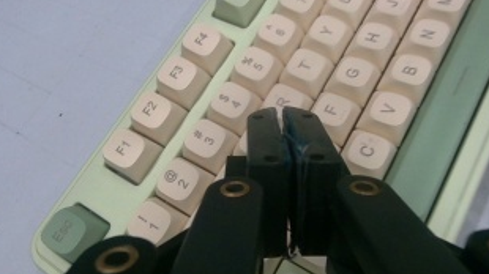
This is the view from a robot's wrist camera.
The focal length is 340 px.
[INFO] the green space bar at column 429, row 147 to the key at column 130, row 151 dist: 112 mm
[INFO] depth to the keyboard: 140 mm
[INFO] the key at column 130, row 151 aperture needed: 19 mm
